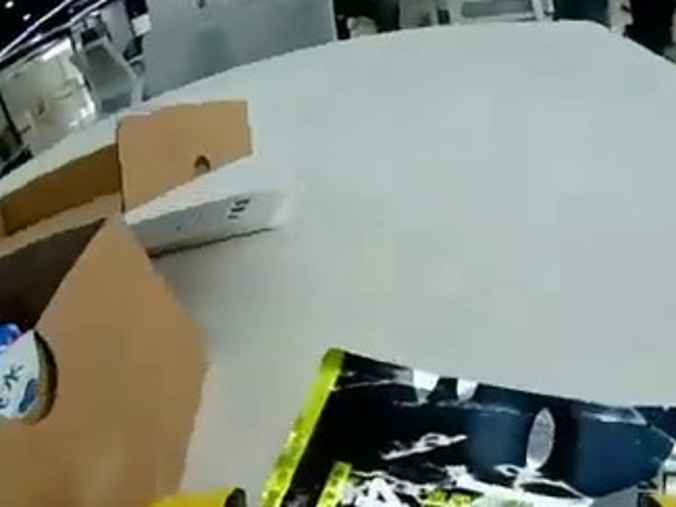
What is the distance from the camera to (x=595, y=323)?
0.159 meters

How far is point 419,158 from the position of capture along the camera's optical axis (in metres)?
0.302

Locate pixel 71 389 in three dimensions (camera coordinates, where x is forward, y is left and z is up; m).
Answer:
(0.122, 0.091, -0.041)

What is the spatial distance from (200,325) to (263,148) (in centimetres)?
21.0

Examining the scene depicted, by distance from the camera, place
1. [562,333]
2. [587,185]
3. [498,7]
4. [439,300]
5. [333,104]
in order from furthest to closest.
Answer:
[498,7], [333,104], [587,185], [439,300], [562,333]

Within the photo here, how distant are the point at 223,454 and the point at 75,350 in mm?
74

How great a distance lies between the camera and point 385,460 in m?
0.141

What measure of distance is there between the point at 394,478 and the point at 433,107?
0.323 meters

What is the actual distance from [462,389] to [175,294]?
0.183 meters

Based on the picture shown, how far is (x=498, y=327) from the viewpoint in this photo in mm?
174

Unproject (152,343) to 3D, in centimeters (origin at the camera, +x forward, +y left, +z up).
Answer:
(17.2, 8.0, -3.6)

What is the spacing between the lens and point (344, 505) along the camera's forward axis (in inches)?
5.19

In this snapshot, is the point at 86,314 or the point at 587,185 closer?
the point at 86,314

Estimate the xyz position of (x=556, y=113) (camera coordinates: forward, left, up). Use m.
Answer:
(0.316, -0.173, 0.121)

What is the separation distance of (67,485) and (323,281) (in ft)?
0.512

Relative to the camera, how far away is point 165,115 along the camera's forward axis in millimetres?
203

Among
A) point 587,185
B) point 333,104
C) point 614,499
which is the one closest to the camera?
point 614,499

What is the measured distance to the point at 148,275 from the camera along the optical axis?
17.9 cm

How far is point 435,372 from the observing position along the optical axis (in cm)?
16.5

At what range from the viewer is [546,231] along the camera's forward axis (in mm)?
210

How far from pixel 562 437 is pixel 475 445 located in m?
0.031

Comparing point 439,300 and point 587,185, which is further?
point 587,185
